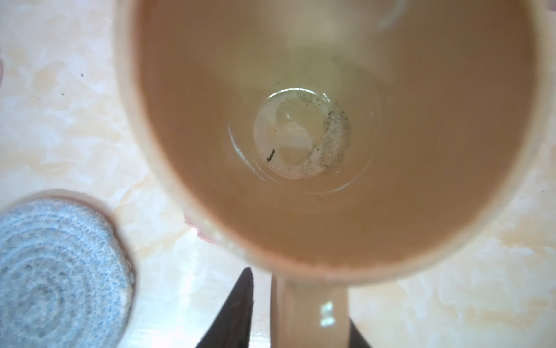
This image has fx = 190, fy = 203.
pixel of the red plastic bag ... No red plastic bag visible
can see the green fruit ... No
